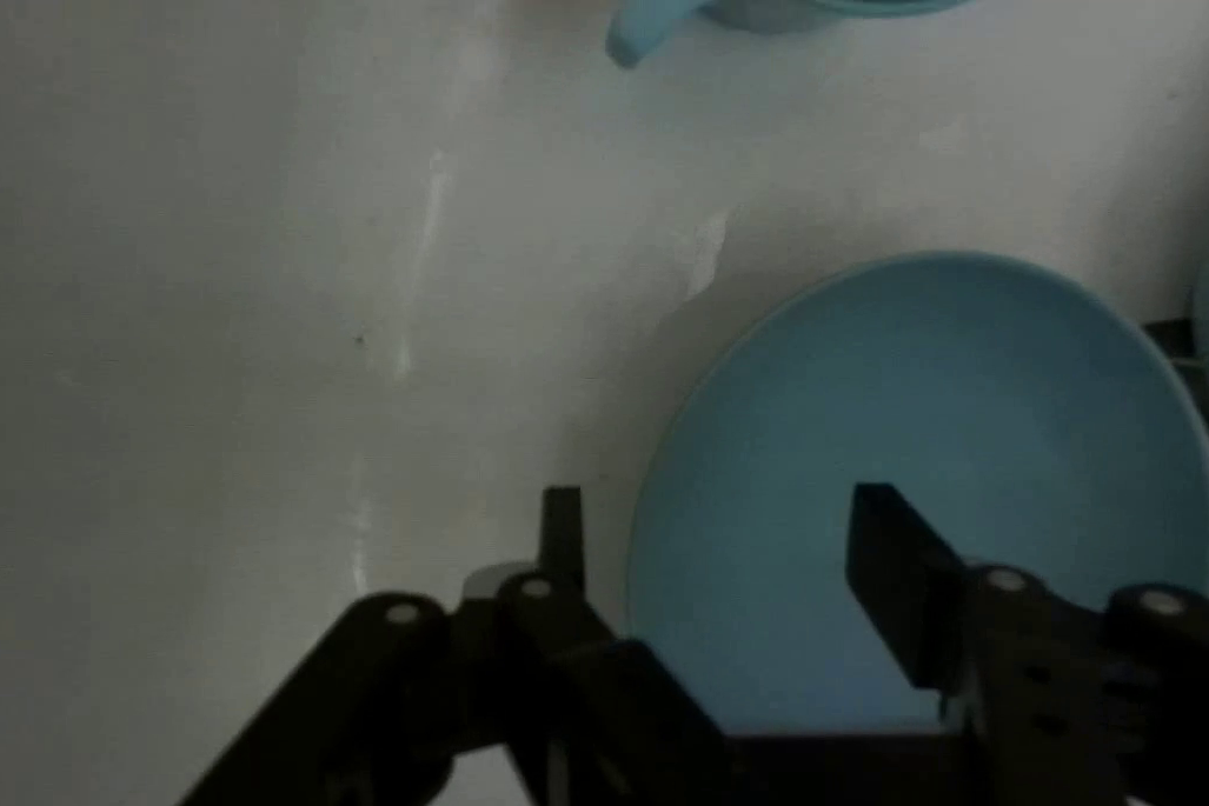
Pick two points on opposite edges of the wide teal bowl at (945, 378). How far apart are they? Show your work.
Real size ~ 14.0 cm
Opposite edges: (630, 626), (1168, 365)
Apparent size = sqrt((1168 - 630)**2 + (626 - 365)**2) = 598 px
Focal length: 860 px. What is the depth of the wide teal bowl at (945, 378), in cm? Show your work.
Depth = focal length * real size / apparent size = 860 * 14.0 / 598 = 20.1 cm
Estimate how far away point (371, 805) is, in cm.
9.9
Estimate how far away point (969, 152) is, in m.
0.228
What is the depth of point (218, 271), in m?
0.208
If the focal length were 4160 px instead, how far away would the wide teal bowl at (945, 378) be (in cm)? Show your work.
Depth = focal length * real size / apparent size = 4160 * 14.0 / 598 = 97.4 cm
